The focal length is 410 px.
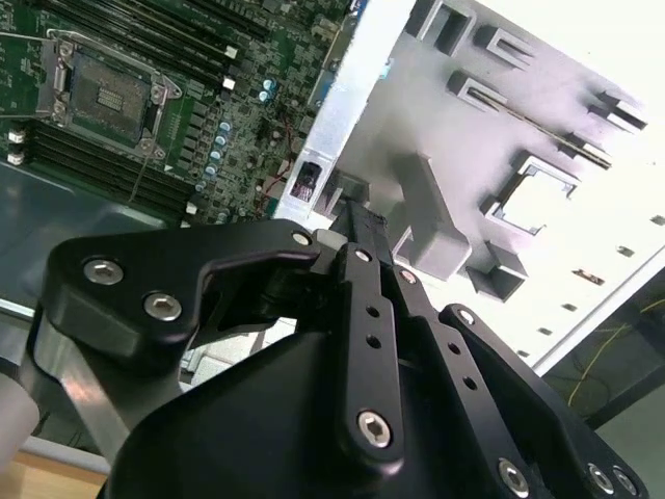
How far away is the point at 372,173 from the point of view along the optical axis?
1.203ft

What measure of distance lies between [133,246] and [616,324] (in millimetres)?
1795

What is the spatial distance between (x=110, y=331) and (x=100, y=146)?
0.339 meters

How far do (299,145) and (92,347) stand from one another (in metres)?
0.276

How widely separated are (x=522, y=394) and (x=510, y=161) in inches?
11.95

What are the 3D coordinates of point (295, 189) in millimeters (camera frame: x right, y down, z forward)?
(-17, -28, 200)

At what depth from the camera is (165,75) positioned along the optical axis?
316 millimetres

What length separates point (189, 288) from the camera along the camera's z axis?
77 mm

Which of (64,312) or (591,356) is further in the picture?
(591,356)

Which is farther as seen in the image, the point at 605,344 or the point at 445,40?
the point at 605,344

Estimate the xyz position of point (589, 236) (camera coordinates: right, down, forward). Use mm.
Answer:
(253, -11, 398)

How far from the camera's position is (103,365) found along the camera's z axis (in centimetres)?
6.8

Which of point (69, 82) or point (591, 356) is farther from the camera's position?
point (591, 356)

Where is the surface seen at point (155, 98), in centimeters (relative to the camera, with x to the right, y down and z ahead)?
(-13.9, -11.8, 32.2)

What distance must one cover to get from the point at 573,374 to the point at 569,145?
1.608m

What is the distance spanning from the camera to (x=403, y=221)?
14.27 inches

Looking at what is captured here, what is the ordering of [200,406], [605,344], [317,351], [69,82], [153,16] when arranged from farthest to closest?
[605,344] > [69,82] > [153,16] > [317,351] > [200,406]

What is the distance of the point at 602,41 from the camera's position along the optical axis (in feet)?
1.002

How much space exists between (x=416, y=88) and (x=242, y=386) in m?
0.311

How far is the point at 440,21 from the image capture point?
0.976ft

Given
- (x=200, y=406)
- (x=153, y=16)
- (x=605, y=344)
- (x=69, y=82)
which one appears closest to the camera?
(x=200, y=406)

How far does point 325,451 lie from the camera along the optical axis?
6.2cm

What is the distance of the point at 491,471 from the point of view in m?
0.063
